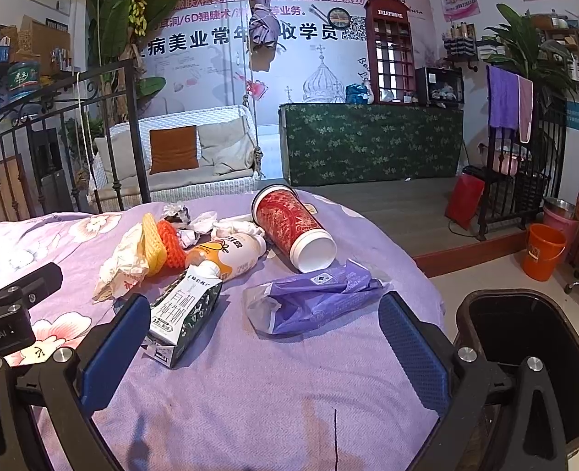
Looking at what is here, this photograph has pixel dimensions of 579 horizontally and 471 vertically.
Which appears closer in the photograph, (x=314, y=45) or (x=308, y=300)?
(x=308, y=300)

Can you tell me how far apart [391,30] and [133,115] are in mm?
2908

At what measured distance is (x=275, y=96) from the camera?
2666 millimetres

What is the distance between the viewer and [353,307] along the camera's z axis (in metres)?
0.303

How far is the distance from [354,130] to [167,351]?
256.8 centimetres

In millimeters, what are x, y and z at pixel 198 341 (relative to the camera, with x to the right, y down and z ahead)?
(-95, 115, 277)

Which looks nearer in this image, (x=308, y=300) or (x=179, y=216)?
(x=308, y=300)

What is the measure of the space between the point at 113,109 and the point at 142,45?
2.747 feet

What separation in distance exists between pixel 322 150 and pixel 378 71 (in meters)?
1.203

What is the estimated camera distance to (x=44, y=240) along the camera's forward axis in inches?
21.17

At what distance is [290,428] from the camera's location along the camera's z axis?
0.187 m

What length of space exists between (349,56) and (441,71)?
1058 millimetres

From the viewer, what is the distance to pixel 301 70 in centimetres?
257.7

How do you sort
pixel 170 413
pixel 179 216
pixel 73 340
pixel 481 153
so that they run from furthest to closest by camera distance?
pixel 481 153
pixel 179 216
pixel 73 340
pixel 170 413

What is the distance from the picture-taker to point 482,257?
1.484 meters

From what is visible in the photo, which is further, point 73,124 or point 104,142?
point 73,124

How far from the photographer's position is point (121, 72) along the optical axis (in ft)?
6.455

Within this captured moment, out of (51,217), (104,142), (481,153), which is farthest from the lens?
(104,142)

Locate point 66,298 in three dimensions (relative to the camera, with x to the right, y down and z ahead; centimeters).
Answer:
(-34.8, 10.8, 33.4)

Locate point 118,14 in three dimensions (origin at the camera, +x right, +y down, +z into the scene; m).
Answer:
(-1.360, -1.783, 1.438)

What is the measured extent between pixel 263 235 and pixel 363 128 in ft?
7.609

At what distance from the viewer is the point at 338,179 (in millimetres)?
2607

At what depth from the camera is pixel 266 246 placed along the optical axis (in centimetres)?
49.2
